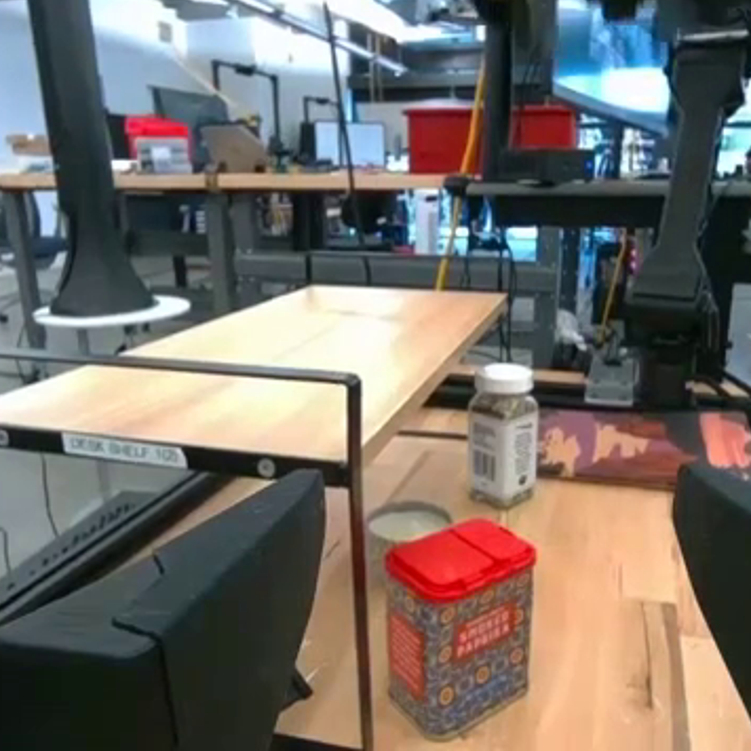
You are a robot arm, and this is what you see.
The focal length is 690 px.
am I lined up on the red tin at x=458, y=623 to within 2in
No.
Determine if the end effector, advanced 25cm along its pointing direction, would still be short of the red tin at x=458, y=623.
No.
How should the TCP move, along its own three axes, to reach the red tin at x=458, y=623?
0.2in to the left; 5.8in down; 5.9in forward.
